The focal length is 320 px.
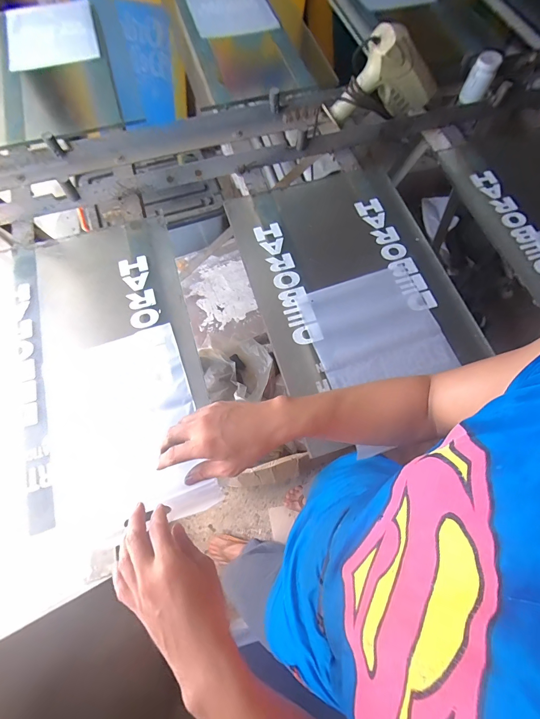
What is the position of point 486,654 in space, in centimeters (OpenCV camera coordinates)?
(12.6, 17.3, 18.9)

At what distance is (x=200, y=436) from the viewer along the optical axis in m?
0.360

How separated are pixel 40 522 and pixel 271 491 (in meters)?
0.984

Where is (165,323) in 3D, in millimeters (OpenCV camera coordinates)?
(-211, -72, 652)

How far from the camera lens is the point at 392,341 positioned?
2.091 ft

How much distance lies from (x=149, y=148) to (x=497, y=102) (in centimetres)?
93.9

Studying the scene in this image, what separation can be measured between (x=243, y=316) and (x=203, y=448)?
3.248ft

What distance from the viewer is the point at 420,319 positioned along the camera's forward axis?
2.158 feet

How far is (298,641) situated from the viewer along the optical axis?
1.612ft

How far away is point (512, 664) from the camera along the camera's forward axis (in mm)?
175

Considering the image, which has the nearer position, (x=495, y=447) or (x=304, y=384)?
(x=495, y=447)

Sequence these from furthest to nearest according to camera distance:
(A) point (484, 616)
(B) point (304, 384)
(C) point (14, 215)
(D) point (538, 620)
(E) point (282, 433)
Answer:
(C) point (14, 215) > (B) point (304, 384) > (E) point (282, 433) > (A) point (484, 616) > (D) point (538, 620)

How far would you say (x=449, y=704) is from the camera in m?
0.189

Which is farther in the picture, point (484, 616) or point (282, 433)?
point (282, 433)

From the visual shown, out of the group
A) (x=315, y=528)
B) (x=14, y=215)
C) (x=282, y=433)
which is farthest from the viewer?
(x=14, y=215)

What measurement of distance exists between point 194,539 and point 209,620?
1.142m

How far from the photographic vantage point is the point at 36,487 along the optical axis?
1.794 feet

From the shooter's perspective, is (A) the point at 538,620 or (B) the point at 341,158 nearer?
(A) the point at 538,620

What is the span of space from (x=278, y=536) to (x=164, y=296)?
1.068 meters

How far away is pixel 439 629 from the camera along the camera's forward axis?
226 millimetres

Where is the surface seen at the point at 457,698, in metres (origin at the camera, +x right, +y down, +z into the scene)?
(0.108, 0.196, 0.187)

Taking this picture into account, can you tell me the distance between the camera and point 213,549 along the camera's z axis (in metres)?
1.234

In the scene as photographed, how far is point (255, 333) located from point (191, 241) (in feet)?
1.801
